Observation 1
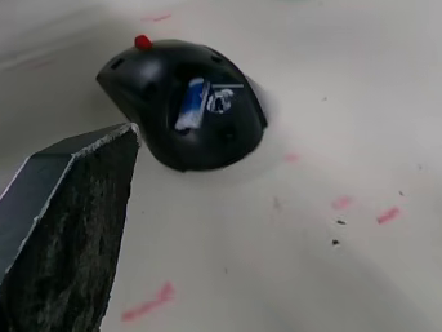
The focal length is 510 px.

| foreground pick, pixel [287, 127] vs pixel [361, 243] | pixel [361, 243] |
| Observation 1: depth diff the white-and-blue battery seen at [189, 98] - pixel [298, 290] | 5.4 centimetres |
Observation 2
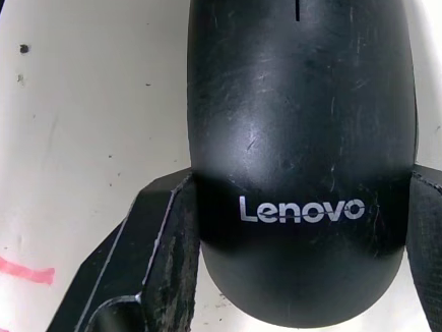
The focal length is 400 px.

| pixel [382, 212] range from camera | 8.3 centimetres |
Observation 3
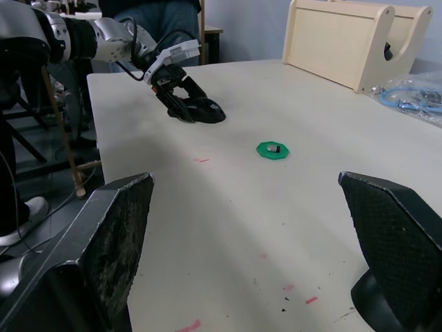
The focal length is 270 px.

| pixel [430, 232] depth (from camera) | 6.1 centimetres |
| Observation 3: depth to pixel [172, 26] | 88.3 centimetres |
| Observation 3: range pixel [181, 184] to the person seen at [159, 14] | 75.4 centimetres |
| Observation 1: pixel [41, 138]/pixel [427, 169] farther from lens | pixel [41, 138] |
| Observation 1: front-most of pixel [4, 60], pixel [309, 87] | pixel [309, 87] |
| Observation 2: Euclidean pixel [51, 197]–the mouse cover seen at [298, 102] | 9.0 centimetres |
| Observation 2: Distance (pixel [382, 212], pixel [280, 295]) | 2.9 centimetres |
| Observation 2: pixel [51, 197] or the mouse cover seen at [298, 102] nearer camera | the mouse cover seen at [298, 102] |
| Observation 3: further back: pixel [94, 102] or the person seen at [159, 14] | the person seen at [159, 14] |
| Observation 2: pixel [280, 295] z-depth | 8.7 centimetres |
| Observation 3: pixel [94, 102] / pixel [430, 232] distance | 59.2 centimetres |
